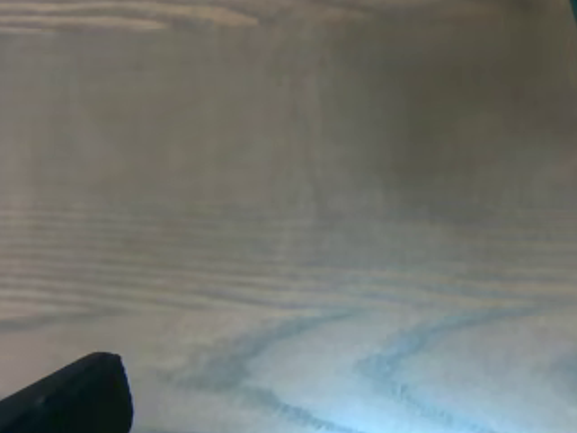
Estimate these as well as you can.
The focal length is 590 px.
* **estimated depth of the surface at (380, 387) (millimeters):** 333
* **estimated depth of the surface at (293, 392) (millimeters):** 344
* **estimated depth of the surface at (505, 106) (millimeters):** 332
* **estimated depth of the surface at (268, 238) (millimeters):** 358
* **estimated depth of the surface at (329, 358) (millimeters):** 341
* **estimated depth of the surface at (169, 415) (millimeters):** 360
